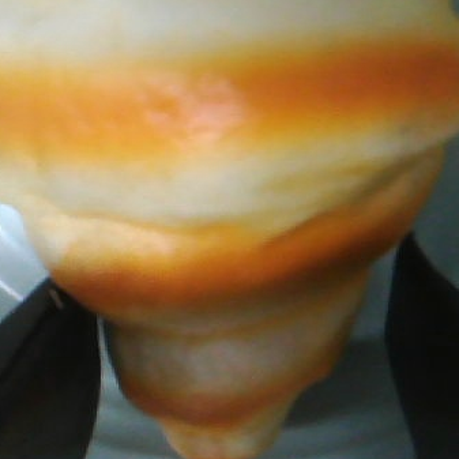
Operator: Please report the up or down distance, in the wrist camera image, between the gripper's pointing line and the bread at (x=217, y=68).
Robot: 5.1 cm up.
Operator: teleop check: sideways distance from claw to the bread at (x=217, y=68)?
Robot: 0.4 cm left.
